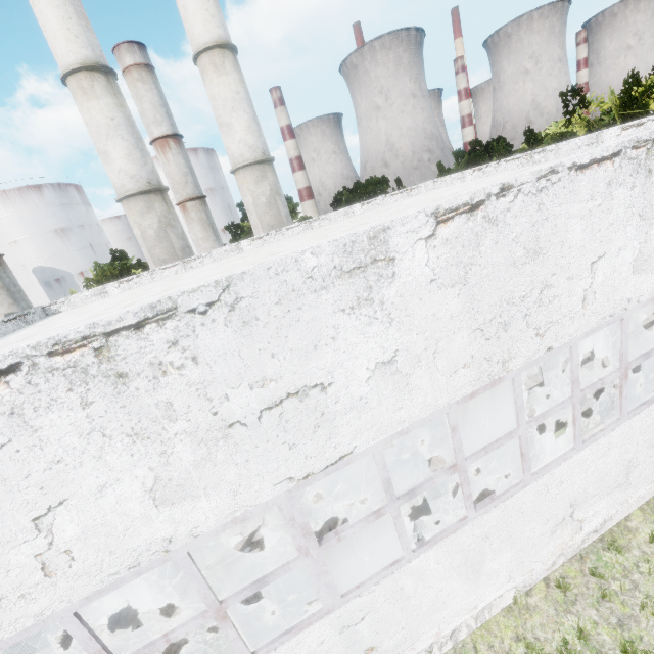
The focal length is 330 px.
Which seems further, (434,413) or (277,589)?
(277,589)

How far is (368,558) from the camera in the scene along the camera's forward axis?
8.24m

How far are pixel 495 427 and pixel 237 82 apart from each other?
2245cm

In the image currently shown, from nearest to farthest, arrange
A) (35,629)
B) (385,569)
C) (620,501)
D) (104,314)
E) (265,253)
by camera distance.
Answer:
(35,629) → (385,569) → (620,501) → (104,314) → (265,253)

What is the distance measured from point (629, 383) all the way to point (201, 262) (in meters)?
20.9

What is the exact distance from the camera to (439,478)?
205 inches

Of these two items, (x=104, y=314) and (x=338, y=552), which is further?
(x=104, y=314)

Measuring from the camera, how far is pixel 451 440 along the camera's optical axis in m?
5.20

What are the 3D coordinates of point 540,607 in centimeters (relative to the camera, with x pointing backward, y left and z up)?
(-650, -423, -557)

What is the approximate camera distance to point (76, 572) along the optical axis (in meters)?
3.56

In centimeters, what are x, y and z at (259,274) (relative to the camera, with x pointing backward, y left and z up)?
(-350, 73, 56)

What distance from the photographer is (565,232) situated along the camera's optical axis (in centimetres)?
488

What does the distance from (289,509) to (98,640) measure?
2.62 metres

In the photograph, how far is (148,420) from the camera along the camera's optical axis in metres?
3.46

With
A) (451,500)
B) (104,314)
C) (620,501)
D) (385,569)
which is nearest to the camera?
(385,569)

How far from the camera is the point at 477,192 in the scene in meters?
4.20

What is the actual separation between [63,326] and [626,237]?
47.7ft

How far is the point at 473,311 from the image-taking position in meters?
4.62

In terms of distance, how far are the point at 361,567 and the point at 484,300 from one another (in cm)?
733

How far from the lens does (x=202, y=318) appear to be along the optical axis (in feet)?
11.2

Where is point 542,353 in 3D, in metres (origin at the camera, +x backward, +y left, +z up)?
(-5.30, -3.49, -0.42)

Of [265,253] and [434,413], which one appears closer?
[434,413]

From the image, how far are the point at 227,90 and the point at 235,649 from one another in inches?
938
